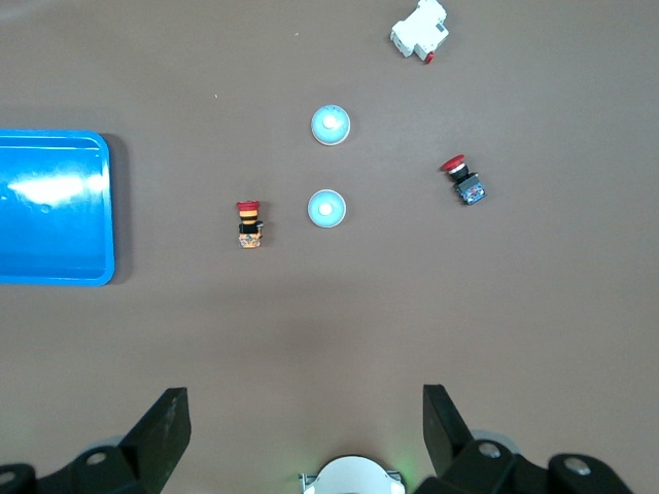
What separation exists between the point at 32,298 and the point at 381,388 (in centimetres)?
66.5

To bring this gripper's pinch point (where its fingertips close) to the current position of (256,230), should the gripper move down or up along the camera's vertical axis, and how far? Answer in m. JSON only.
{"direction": "up", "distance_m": 0.091}

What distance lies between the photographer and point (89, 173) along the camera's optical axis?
0.692 meters

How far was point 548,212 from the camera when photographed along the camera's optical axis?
662 mm

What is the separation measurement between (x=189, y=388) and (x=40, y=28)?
0.677 m

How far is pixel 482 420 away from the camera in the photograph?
0.716 meters

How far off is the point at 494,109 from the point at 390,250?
0.937 feet

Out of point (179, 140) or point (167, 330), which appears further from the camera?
point (167, 330)

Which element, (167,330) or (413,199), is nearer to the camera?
(413,199)

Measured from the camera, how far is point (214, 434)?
2.454 ft

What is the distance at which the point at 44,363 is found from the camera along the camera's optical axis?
0.748 metres

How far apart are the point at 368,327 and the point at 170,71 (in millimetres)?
553

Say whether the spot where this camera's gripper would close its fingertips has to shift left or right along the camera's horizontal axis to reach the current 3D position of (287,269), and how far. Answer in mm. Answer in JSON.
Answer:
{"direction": "left", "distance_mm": 66}

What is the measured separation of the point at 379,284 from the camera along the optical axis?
69.3 centimetres

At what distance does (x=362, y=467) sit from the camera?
713 mm

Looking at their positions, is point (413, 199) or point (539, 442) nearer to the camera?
point (413, 199)

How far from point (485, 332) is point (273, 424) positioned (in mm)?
421

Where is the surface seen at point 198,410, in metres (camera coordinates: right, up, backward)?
(-0.251, -0.303, -0.743)

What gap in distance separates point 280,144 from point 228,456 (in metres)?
0.588

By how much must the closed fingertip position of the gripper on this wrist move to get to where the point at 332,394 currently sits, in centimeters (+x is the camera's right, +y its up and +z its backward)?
(1.1, -20.6, -56.1)

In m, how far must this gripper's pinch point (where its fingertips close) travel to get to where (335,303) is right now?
0.540

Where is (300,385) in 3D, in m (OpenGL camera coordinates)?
(-0.058, -0.250, -0.725)

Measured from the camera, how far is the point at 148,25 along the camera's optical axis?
658 mm

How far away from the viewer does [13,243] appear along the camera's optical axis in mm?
716

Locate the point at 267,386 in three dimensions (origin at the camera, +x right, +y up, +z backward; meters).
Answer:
(-0.119, -0.253, -0.729)
